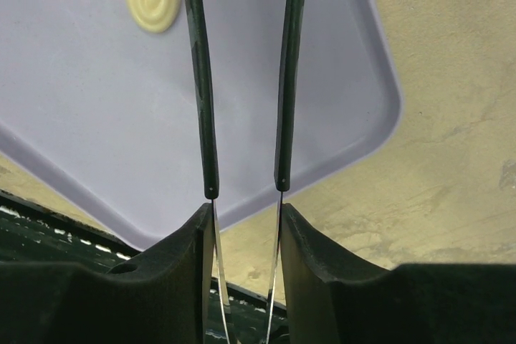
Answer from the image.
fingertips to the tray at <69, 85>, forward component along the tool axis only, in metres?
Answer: 0.07 metres.
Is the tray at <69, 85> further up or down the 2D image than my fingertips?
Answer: Up.
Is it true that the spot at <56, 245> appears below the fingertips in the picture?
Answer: Yes.
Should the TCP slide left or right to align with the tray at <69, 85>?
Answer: Left.
